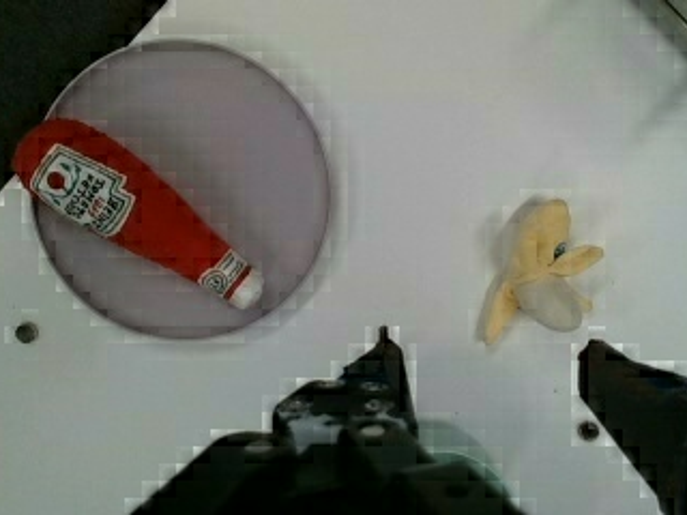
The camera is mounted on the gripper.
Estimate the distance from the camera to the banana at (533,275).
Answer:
approximately 55.9 cm
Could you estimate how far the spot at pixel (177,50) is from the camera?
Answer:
approximately 56.6 cm
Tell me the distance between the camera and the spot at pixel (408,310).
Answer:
approximately 56.7 cm
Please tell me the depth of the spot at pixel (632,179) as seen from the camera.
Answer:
approximately 56.5 cm
